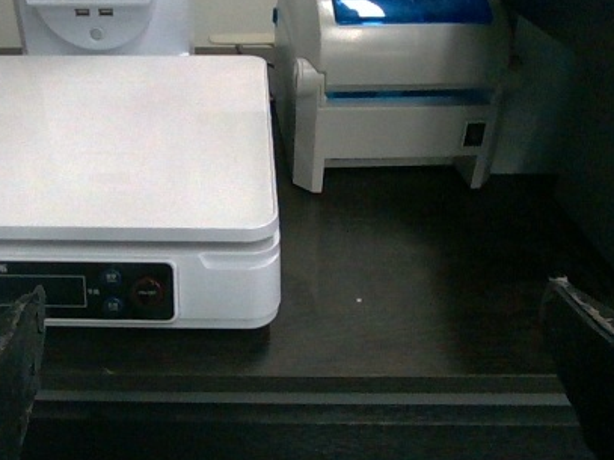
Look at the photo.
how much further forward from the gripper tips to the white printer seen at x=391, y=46 Roughly 38.3 centimeters.
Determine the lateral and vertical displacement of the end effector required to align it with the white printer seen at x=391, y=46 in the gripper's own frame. 10.9 centimeters to the right; 8.1 centimeters down.
